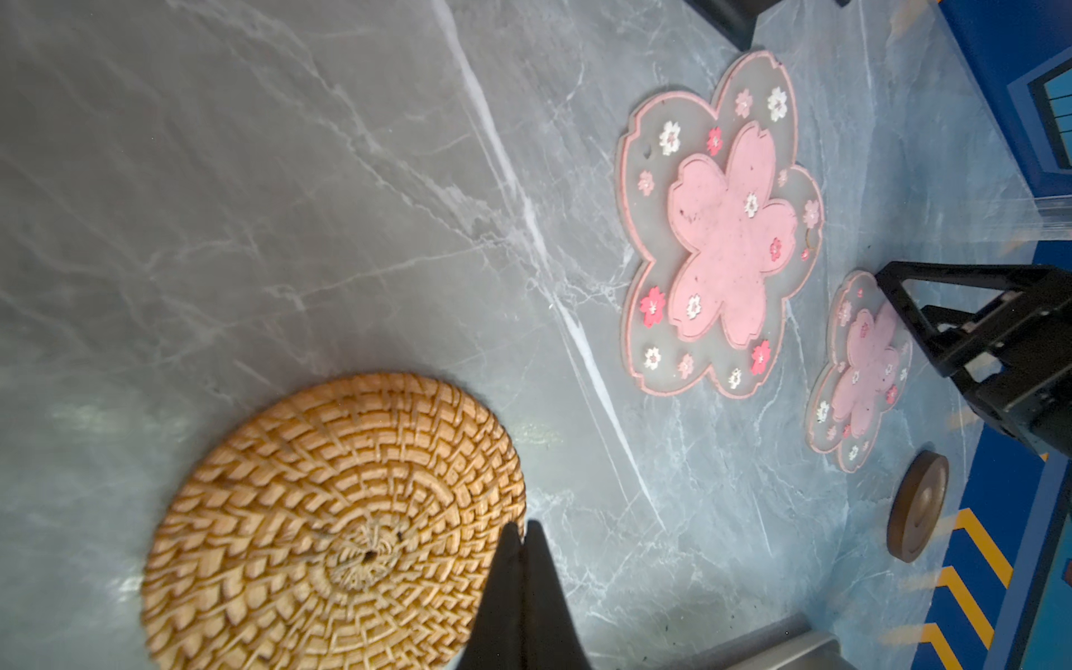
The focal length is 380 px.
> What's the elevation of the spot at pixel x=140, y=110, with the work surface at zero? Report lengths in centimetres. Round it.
roughly 0 centimetres
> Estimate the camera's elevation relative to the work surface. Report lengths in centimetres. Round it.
roughly 12 centimetres
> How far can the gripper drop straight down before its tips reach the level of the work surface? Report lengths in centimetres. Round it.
roughly 4 centimetres
